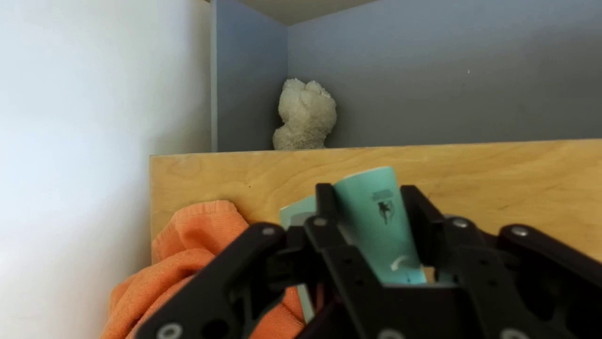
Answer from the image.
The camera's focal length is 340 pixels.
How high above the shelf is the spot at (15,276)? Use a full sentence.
Relative to the shelf, the height of the spot at (15,276) is 12.0cm.
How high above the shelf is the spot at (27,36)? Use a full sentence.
Relative to the shelf, the height of the spot at (27,36) is 10.7cm.
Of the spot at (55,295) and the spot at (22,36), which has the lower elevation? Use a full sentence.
Of the spot at (55,295) and the spot at (22,36), the spot at (55,295) is lower.
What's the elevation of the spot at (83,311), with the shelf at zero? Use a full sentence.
The spot at (83,311) is 5.4cm above the shelf.
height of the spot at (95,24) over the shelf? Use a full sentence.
Measured up from the shelf, the spot at (95,24) is at 3.9cm.
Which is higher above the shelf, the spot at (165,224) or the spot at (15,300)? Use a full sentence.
Of the spot at (165,224) and the spot at (15,300), the spot at (15,300) is higher.
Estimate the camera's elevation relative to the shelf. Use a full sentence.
The lens's height over the shelf is 24.4cm.
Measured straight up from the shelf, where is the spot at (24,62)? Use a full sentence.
Relative to the shelf, the height of the spot at (24,62) is 11.0cm.
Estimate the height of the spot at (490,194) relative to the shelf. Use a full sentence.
Relative to the shelf, the height of the spot at (490,194) is 0.0cm.
